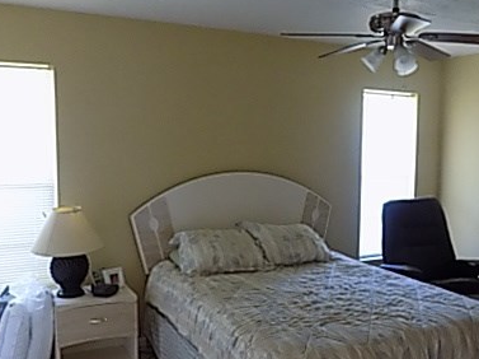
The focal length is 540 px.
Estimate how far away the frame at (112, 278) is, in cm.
387.3
